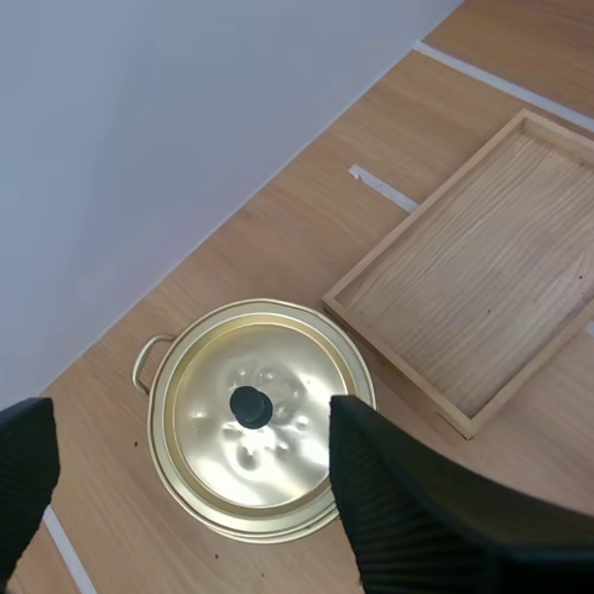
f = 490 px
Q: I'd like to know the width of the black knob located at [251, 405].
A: Looks like 2.8 cm.
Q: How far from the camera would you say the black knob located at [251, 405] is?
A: The depth is 32.6 cm.
